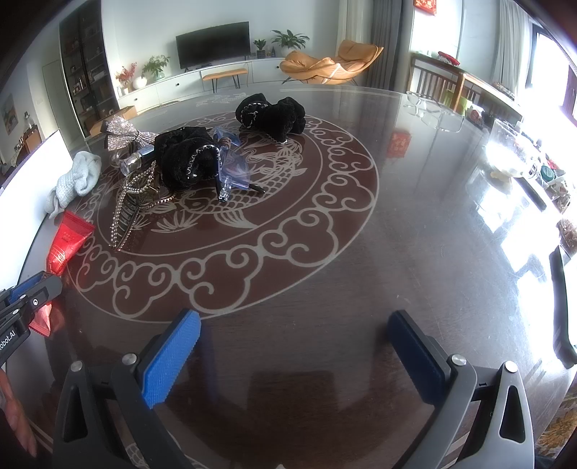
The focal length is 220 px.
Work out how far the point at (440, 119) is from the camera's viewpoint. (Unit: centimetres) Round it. 36 cm
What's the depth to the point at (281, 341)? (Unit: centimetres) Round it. 11 cm
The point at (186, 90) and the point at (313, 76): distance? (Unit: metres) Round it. 1.66 m
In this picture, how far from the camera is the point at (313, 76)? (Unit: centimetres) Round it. 144 cm
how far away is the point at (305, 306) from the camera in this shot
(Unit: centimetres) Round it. 12 cm
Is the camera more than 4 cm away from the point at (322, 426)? yes
